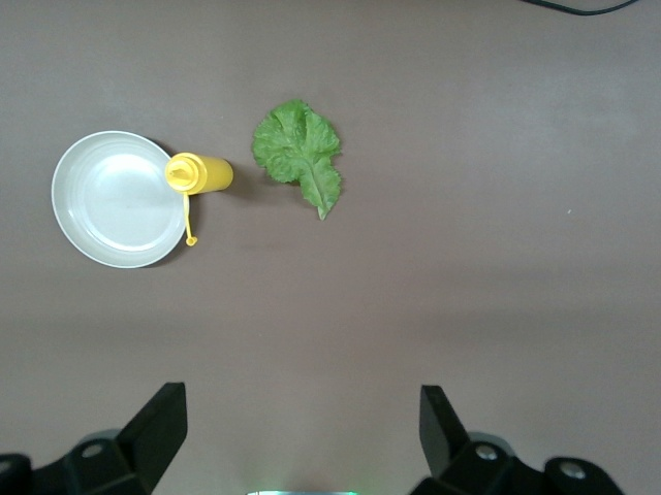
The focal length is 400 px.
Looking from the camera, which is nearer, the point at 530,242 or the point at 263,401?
the point at 530,242

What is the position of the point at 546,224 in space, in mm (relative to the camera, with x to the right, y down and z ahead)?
(325, -38, 604)

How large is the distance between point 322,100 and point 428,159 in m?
0.176

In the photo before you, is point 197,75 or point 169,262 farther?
point 169,262

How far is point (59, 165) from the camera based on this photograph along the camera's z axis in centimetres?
58.0

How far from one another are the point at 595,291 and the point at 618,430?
0.832ft

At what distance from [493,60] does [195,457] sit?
801 mm

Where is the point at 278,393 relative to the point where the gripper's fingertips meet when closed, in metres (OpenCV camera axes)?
(-0.081, 0.183, 0.505)

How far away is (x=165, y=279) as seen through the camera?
0.635 m

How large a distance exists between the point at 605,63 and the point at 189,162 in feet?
1.906

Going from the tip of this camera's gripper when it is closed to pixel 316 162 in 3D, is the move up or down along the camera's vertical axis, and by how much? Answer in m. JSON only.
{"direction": "up", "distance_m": 0.185}

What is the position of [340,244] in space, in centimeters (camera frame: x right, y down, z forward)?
(1.1, -0.6, 61.7)

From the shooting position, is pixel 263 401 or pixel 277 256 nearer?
pixel 277 256

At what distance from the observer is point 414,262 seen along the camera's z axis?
620 mm

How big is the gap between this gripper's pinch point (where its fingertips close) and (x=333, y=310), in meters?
0.476

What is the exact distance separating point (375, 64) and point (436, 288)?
0.346m

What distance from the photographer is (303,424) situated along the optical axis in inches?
26.77

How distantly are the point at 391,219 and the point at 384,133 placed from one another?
0.127 meters

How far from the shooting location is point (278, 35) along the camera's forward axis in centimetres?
55.9

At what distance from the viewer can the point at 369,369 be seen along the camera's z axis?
25.86 inches

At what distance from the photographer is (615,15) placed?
54.6cm

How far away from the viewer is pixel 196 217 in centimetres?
61.4

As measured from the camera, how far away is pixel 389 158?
590 millimetres

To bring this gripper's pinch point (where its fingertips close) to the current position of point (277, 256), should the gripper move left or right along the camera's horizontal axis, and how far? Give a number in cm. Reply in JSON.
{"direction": "left", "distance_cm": 7.6}

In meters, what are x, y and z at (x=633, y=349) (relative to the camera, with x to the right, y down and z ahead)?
(0.486, 0.162, 0.640)
